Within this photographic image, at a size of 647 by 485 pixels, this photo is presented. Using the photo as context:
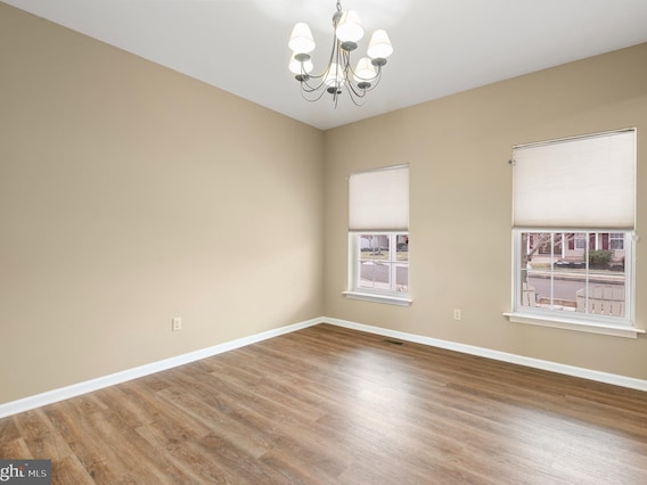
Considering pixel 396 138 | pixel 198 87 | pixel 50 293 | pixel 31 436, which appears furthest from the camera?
pixel 396 138

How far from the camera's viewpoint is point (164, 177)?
332cm

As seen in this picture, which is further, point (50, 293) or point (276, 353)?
point (276, 353)

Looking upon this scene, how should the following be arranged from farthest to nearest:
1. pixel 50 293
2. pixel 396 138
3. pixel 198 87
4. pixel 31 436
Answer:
pixel 396 138 > pixel 198 87 > pixel 50 293 > pixel 31 436

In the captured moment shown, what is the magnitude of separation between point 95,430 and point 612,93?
15.7 feet

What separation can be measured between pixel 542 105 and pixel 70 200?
427 centimetres

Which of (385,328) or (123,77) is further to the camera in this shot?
(385,328)

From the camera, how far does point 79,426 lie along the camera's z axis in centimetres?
233

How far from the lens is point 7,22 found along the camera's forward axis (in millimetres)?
2483

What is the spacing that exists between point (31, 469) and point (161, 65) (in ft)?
10.6

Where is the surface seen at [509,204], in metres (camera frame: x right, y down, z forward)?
(1.91, -0.39, 3.33)

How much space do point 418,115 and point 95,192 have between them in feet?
11.3

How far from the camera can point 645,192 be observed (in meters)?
2.66

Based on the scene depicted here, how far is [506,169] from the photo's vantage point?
11.0 feet

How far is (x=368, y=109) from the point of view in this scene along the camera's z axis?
4190mm

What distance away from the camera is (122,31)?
109 inches

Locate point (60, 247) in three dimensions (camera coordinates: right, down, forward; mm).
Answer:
(-2059, 40, 2722)

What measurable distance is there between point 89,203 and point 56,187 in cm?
24

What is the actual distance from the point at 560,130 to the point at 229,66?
320cm

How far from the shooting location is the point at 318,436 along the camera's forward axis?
7.07 ft

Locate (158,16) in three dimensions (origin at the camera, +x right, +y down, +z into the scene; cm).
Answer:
(-123, -171, 258)

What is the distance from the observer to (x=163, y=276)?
3314 millimetres
